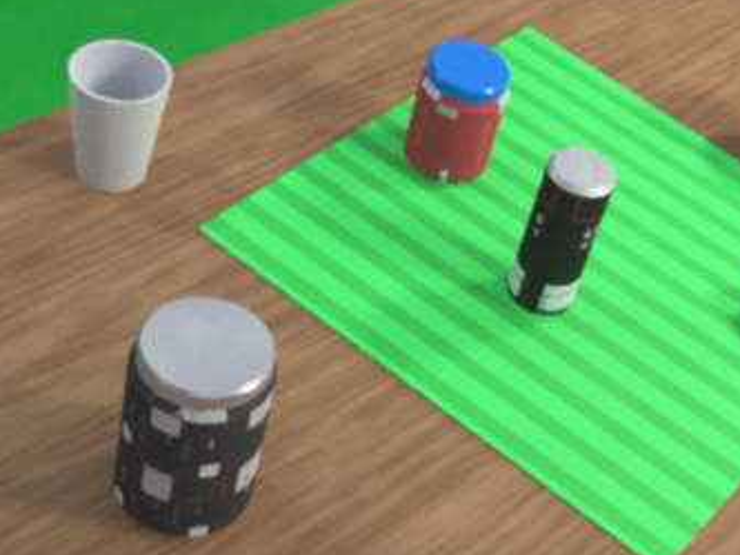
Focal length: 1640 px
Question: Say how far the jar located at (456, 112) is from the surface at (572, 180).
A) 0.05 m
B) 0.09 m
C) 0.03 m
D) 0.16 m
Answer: D) 0.16 m

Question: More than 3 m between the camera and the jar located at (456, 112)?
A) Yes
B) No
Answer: B) No

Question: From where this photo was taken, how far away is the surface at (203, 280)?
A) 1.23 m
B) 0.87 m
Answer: A) 1.23 m

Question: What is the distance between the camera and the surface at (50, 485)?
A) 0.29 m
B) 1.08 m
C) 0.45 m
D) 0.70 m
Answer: B) 1.08 m

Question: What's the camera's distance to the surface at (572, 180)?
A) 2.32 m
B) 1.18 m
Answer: B) 1.18 m

